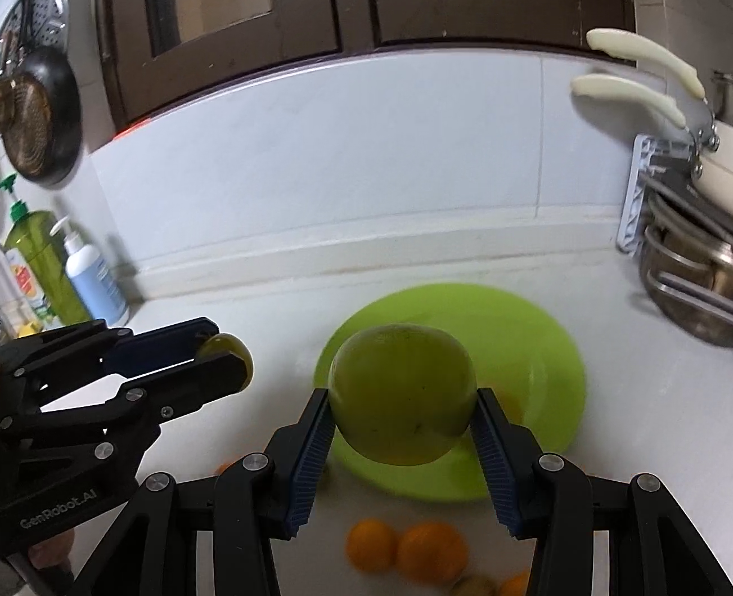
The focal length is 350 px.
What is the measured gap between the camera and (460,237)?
0.392m

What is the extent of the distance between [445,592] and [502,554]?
43 millimetres

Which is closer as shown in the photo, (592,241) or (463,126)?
(463,126)

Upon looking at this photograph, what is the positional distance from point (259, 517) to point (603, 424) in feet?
0.841

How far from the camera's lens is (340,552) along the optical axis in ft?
0.583

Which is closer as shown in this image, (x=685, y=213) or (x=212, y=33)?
(x=685, y=213)

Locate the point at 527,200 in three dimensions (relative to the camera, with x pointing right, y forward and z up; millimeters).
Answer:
(192, 371, 119)

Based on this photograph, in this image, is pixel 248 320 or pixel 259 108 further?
pixel 248 320

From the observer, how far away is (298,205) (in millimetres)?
394

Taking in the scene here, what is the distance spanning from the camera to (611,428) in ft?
0.666

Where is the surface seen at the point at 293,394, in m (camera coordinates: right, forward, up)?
(-0.065, 0.293, -0.084)

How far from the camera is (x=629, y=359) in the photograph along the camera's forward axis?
9.72 inches

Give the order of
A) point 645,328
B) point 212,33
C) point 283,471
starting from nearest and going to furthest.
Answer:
1. point 283,471
2. point 645,328
3. point 212,33

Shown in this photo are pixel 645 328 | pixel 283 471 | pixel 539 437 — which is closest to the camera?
pixel 283 471

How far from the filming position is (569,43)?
29.0 cm

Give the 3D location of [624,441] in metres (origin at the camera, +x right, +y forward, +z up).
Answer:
(0.191, 0.190, -0.110)

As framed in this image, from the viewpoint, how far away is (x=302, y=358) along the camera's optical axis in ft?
1.072

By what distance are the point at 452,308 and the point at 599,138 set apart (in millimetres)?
276

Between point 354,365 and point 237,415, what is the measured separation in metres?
0.229

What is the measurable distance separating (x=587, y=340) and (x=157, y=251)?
551 millimetres

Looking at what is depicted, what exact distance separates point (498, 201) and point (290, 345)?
0.935 ft

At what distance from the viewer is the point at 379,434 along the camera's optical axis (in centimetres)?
9.6

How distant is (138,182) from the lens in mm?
373
